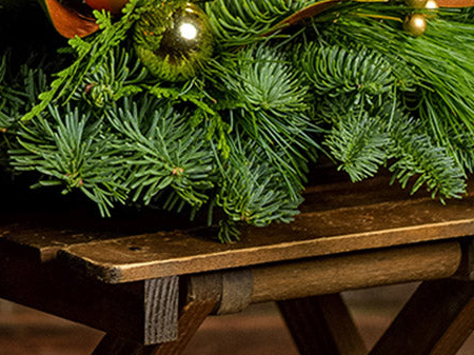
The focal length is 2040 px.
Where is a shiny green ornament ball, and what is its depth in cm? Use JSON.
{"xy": [174, 40], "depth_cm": 85.9}
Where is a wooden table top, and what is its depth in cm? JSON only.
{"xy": [255, 245], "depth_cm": 86.9}
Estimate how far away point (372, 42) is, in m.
0.90
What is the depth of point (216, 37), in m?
0.88
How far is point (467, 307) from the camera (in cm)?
104.1
